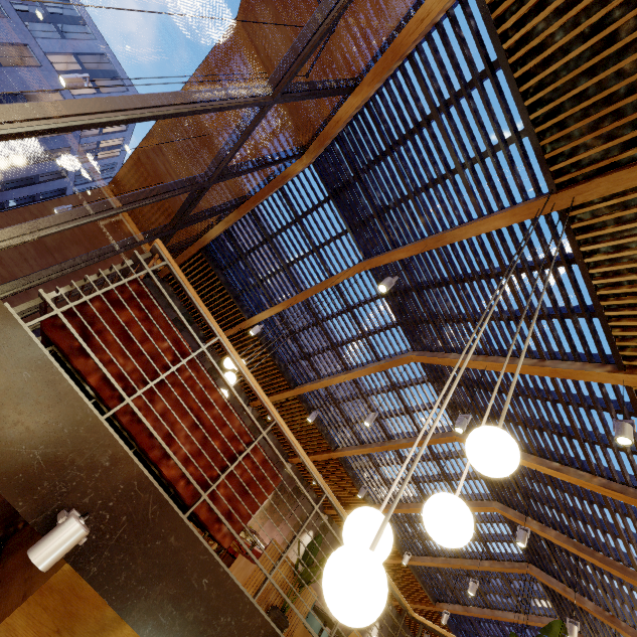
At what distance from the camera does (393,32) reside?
14.7 feet

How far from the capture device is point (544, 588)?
1024 cm

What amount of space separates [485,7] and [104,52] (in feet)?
144

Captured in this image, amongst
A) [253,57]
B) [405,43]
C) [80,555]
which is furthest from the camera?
[253,57]

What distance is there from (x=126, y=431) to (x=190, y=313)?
887 cm

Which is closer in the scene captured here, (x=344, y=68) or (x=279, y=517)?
(x=344, y=68)

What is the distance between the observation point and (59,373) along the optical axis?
86.1 inches

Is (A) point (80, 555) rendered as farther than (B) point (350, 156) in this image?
No

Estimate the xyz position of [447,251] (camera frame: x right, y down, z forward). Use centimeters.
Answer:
(234, -122, 585)

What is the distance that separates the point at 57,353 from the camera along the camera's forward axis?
2.39 metres

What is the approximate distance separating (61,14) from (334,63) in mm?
46872

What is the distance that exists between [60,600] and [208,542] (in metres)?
3.41

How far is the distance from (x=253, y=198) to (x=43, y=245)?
594 cm

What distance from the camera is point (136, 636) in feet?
10.5

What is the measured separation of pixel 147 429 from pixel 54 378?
0.74 meters

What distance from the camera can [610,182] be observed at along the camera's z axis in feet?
11.3

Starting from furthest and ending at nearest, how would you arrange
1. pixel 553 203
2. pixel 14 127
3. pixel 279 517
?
pixel 279 517 → pixel 553 203 → pixel 14 127

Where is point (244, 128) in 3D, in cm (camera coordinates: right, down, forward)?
(-102, -260, 441)

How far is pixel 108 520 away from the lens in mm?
2196

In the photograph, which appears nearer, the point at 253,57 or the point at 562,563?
the point at 253,57

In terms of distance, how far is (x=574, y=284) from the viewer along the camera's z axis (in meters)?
4.46

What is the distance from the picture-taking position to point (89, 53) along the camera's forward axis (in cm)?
3158

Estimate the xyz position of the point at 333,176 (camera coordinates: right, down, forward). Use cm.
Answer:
(33, -312, 709)
